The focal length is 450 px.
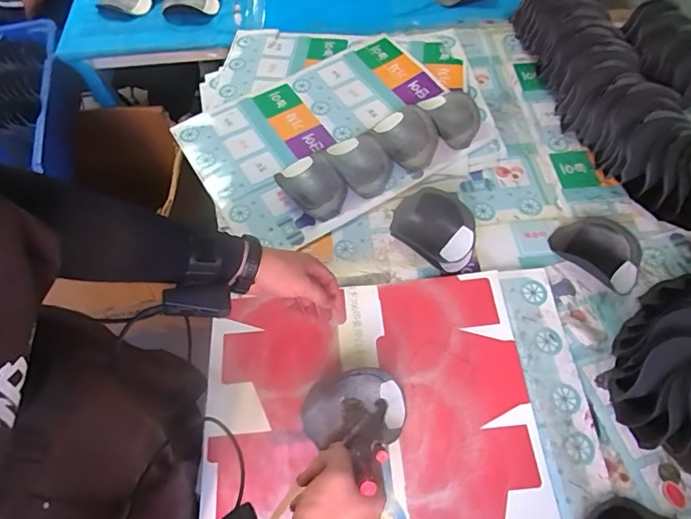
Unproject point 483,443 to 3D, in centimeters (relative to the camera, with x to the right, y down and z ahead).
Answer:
(19.2, 25.5, 62.8)

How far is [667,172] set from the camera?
75.5 centimetres

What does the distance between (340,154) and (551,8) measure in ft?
1.918

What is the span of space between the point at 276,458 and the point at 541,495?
35.6 centimetres

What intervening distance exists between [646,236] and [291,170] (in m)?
0.654

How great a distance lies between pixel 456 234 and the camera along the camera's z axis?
2.463ft

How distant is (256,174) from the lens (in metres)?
0.884

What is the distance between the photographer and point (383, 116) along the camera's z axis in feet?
3.117

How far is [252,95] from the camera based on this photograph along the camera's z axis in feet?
3.269

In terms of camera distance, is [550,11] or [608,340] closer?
[608,340]

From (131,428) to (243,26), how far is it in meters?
0.999

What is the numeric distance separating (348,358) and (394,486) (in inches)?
7.34

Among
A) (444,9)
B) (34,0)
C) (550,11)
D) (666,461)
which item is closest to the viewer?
(666,461)

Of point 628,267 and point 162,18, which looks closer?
point 628,267

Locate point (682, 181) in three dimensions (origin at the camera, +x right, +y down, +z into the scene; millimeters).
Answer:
(567, -131, 761)

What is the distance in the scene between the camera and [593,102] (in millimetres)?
843

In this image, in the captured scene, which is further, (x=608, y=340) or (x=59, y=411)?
(x=608, y=340)

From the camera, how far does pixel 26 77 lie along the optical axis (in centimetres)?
112.1

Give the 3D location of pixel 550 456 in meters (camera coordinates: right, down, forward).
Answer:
(0.279, 0.267, 0.616)

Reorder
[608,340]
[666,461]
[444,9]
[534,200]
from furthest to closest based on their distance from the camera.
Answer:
1. [444,9]
2. [534,200]
3. [608,340]
4. [666,461]

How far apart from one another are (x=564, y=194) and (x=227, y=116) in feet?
2.296

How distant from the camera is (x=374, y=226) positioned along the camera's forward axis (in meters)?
0.823

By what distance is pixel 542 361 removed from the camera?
2.230 feet
